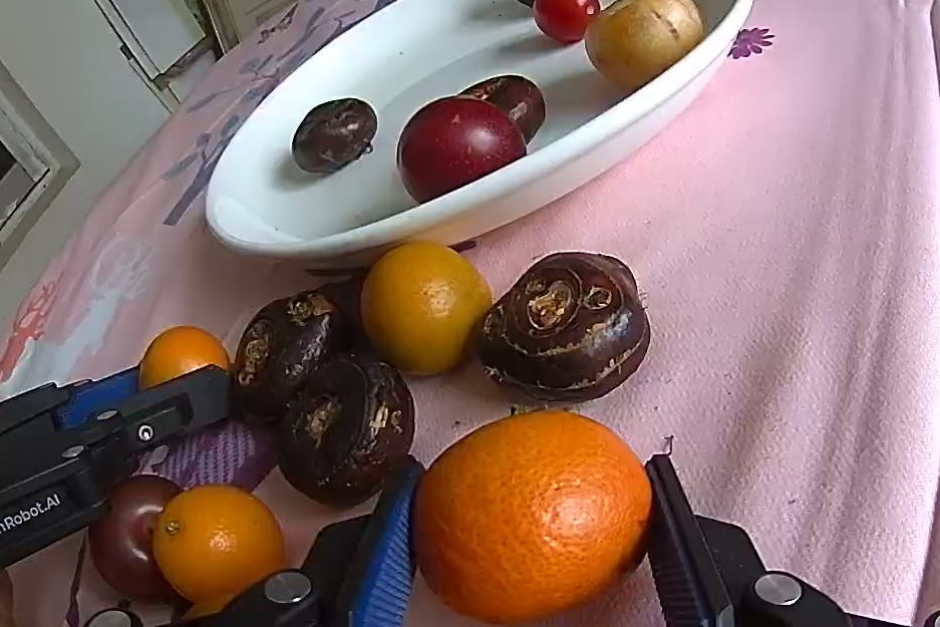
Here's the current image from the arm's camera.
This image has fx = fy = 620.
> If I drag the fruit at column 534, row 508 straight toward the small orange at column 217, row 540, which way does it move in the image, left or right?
left
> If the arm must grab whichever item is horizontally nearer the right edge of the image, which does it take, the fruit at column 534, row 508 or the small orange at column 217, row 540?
the fruit
